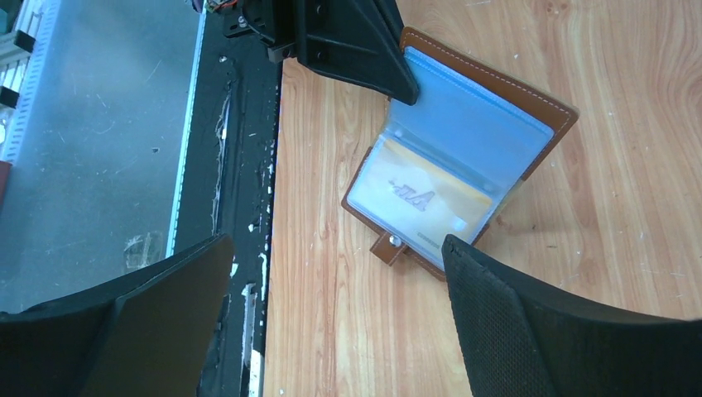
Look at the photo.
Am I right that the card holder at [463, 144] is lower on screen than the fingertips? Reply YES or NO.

NO.

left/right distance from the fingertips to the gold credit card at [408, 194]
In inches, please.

Right by 1.9in.

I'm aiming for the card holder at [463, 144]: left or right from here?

Right.

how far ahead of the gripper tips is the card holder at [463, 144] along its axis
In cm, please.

8.2cm.

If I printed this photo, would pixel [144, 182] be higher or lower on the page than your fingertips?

Higher.

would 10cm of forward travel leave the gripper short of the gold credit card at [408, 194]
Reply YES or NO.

NO.

